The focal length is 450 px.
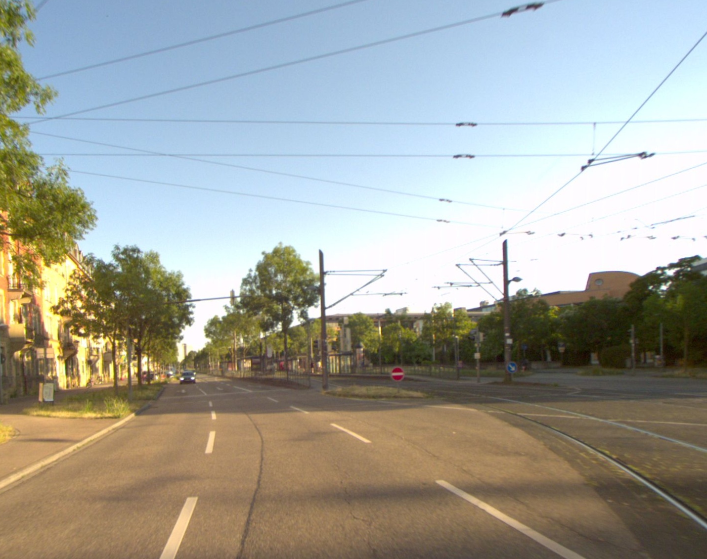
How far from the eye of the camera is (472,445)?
8250 mm

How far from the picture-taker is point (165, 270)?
34.9 m

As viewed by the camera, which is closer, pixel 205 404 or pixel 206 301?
pixel 205 404

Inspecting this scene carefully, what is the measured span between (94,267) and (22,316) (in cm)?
1632

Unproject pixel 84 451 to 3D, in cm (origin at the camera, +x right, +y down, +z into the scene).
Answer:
(-605, 376, 870)

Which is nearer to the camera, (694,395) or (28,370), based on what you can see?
(694,395)

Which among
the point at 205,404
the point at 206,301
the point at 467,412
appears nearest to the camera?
the point at 467,412

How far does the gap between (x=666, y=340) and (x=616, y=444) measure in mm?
45198

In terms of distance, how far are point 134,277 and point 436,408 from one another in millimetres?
14605

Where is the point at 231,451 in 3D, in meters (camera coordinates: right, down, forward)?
(-2.47, 3.41, 8.37)

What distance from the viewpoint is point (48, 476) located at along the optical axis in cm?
647

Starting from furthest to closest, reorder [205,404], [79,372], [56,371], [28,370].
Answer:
[79,372] → [56,371] → [28,370] → [205,404]

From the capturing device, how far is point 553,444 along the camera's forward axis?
8.27m

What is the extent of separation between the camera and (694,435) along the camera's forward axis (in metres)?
9.13

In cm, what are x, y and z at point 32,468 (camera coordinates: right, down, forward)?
(-581, 330, 676)

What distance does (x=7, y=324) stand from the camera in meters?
27.3

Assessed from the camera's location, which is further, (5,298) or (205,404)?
(5,298)

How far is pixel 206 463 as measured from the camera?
7.29 metres

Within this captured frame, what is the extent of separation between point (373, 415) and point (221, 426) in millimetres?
4449

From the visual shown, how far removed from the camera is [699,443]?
8.40 metres

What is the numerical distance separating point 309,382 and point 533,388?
42.3ft

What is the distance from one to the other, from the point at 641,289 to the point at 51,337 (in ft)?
177

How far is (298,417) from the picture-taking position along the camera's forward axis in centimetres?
1322
